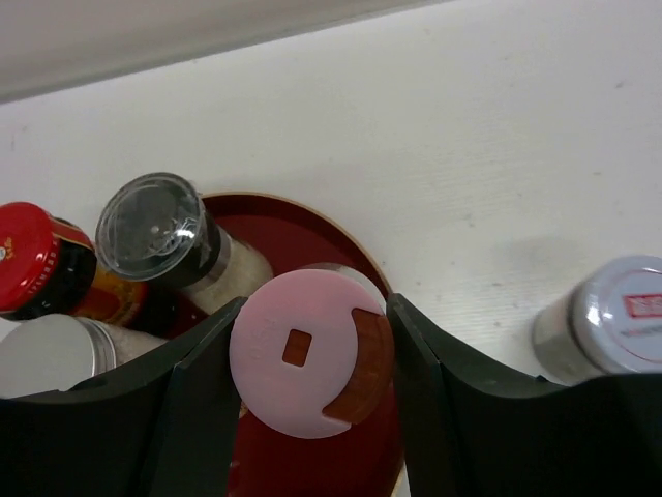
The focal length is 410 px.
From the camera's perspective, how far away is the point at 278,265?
337mm

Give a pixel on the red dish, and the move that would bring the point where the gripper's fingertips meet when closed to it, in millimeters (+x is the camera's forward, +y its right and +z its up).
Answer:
(311, 212), offset (175, -12, 51)

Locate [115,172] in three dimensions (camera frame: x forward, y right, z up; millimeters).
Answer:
(412, -222, 81)

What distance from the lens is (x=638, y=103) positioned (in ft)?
1.10

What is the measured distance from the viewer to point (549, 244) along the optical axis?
1.009ft

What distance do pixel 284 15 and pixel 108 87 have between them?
217 millimetres

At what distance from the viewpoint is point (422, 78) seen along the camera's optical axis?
38.3 centimetres

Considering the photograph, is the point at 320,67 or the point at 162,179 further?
the point at 320,67

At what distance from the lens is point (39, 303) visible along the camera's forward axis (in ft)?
0.74

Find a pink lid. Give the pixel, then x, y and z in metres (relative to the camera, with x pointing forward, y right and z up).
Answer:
(301, 347), at (0.110, -0.008, -0.026)

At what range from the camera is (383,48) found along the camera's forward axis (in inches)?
15.91

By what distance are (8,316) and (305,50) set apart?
350 mm

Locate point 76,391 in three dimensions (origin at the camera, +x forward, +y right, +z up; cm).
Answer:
(6.7, -4.3, -2.3)

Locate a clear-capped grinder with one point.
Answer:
(156, 222)

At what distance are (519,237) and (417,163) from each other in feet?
0.34

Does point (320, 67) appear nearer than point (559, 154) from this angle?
No

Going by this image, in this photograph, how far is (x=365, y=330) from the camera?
112 millimetres

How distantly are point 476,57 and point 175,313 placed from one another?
35.7cm

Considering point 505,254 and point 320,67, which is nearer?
point 505,254

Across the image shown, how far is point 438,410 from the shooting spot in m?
0.07
